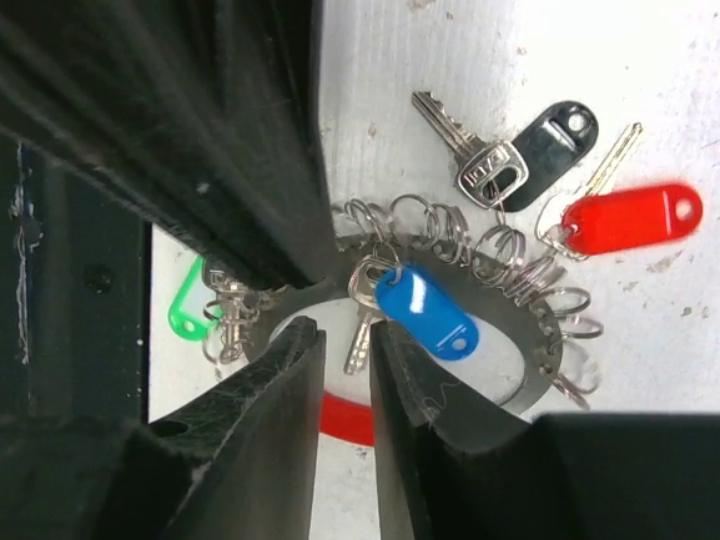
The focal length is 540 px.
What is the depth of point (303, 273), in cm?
9.0
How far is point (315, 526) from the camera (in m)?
0.257
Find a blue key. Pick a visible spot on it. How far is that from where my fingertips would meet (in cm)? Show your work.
Where the fingertips would meet: at (344, 331), depth ≈ 14.9 cm
Blue key: at (416, 303), depth ≈ 22.0 cm
Ahead = object depth - fingertip depth = 22.0 - 14.9 = 7.1 cm
Right of the fingertips ≈ 2.8 cm
Down from the fingertips ≈ -0.2 cm
Straight-line distance = sqrt(ahead^2 + right^2 + down^2) = sqrt(7.1^2 + 2.8^2 + (-0.2)^2) = 7.6 cm
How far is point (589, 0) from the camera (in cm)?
18.9
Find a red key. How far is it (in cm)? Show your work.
Location: (640, 216)
Opposite edges: (570, 229), (701, 207)
Size in the image = sqrt((701 - 570)^2 + (229 - 207)^2) = 133 px
Actual size ≈ 4.6 cm
Depth = focal length * actual size / size in the image = 540 * 4.6 / 133 = 18.7 cm
